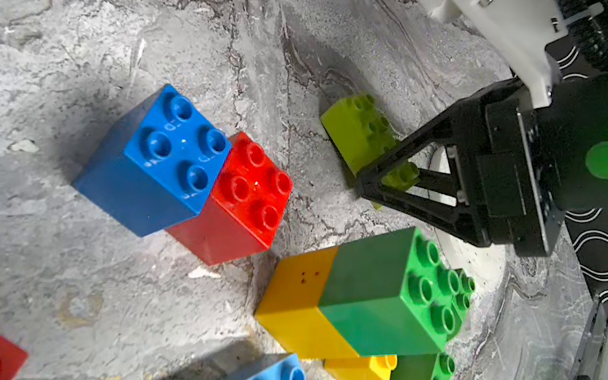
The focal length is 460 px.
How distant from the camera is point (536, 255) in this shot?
0.669 feet

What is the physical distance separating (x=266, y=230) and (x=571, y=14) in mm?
164

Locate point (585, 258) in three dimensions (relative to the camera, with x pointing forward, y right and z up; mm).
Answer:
(689, 413, -92)

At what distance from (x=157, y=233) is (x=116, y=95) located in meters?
0.054

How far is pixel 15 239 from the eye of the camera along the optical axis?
0.146 m

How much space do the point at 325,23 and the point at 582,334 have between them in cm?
49.5

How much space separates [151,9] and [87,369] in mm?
142

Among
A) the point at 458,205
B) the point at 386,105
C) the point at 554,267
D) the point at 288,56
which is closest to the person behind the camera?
the point at 458,205

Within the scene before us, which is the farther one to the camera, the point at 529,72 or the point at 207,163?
the point at 529,72

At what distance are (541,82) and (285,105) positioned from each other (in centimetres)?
13.0

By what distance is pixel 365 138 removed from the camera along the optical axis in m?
0.271

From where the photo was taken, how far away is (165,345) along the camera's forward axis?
0.175m

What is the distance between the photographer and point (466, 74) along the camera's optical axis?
0.507 meters

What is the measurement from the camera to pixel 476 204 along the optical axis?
0.218m

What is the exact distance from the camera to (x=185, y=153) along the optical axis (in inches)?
6.13

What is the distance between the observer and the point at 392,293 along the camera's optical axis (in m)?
0.164

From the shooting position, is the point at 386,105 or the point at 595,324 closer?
the point at 386,105

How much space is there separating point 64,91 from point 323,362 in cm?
16.5

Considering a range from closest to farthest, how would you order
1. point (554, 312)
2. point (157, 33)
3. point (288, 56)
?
point (157, 33) → point (288, 56) → point (554, 312)

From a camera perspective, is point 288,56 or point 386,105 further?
point 386,105

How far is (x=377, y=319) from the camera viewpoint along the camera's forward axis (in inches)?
6.90

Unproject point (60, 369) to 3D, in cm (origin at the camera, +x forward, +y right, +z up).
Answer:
(14.8, -7.7, -5.2)

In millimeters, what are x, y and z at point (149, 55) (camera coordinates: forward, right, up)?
(200, -68, 56)
